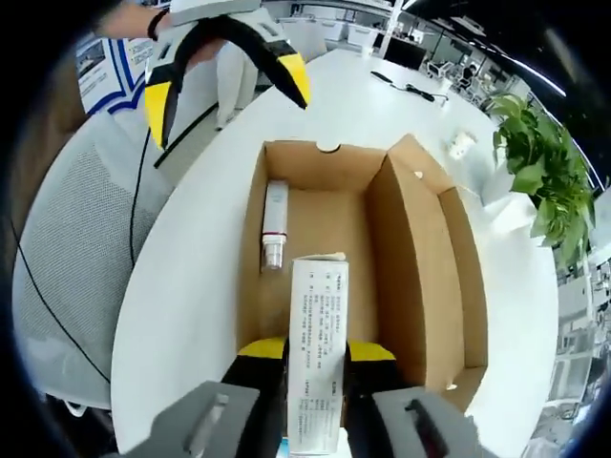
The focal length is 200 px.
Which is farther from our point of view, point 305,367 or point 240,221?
point 240,221

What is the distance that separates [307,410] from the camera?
0.07 metres

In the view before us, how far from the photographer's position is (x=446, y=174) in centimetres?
25.6

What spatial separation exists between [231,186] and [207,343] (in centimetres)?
22.5

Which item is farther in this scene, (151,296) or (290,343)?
(151,296)

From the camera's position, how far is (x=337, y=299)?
92 mm

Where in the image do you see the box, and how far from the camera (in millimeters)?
[420, 277], 163 millimeters

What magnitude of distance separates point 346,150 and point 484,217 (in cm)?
36.9

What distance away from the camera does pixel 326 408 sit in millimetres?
72

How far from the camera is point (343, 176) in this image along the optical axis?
0.26 m

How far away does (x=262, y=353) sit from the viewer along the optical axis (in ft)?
0.27

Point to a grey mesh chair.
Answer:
(57, 277)

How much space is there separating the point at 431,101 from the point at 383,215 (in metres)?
0.76

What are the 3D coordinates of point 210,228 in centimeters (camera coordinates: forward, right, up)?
(24.9, -14.5, 2.3)

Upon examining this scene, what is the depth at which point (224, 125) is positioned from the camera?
139.3cm

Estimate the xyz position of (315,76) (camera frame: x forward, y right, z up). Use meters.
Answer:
(0.491, -0.002, 0.557)

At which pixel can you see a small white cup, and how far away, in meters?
[461,143], 0.351 meters

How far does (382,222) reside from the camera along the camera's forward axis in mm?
237

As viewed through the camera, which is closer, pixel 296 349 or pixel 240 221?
pixel 296 349

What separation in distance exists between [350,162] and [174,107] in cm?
20.4

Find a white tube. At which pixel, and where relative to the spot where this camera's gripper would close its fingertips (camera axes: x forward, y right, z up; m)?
[275, 224], offset (0.100, -0.058, 0.079)
